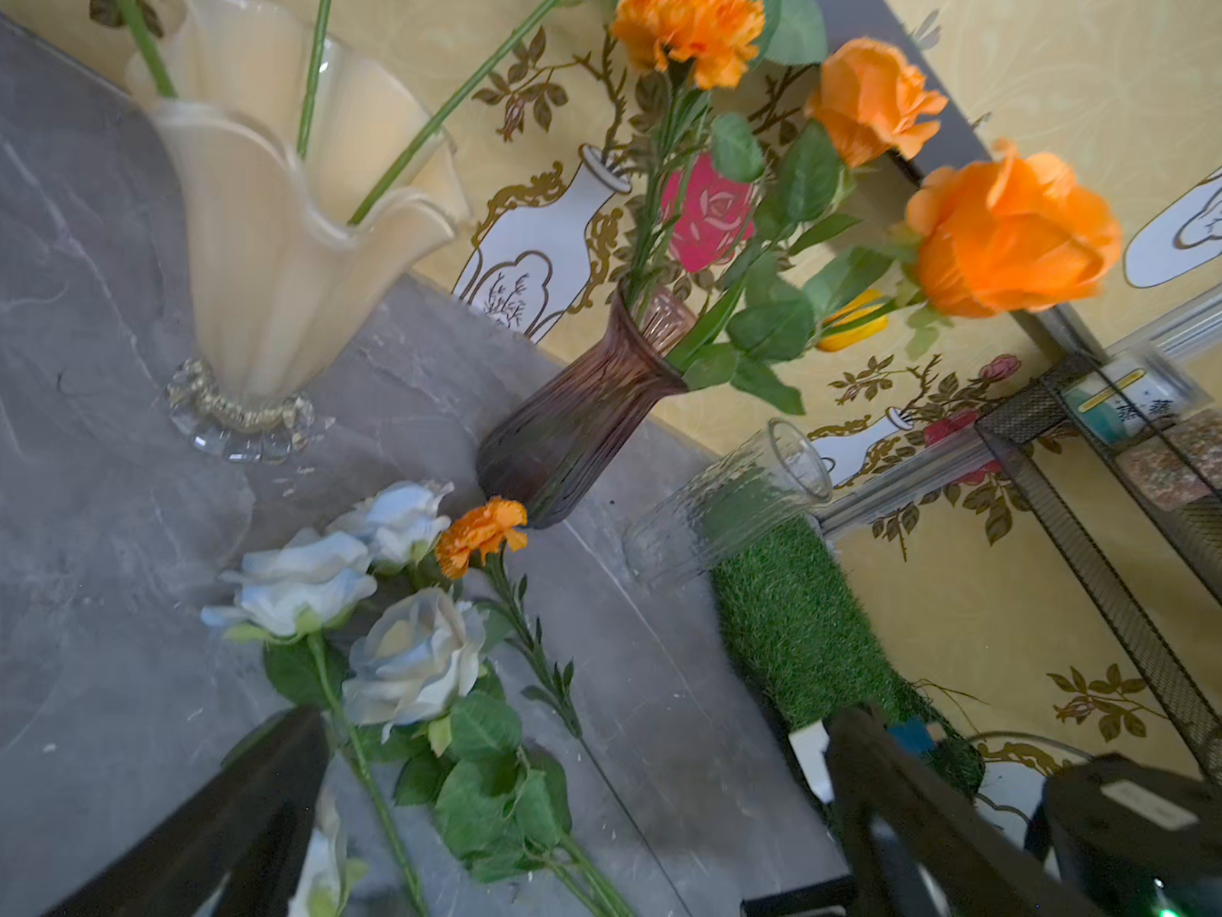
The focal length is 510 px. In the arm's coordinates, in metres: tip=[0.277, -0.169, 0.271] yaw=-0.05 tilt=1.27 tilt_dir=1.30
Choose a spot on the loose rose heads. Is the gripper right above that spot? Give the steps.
Loose rose heads: pixel (415, 656)
Going straight down, the gripper lands at: (259, 863)
Error right in the picture ≈ 0.028 m
Error up in the picture ≈ 0.076 m
Picture right, in the arm's axes = (cos(yaw), sin(yaw)) = (cos(-0.05), sin(-0.05)) = (0.999, -0.050)
Picture up, in the arm's axes = (-sin(yaw), cos(yaw)) = (0.050, 0.999)
Move = error right · picture right + error up · picture up = 0.028 · (0.999, -0.050) + 0.076 · (0.050, 0.999) = (0.032, 0.075) m
New position = tip + move = (0.277, -0.169) + (0.032, 0.075) = (0.309, -0.094) m
Length of the move = √(0.032² + 0.075²) = 0.082 m
Lined up (within 0.02 m)? 0.082 ≥ 0.02, so no
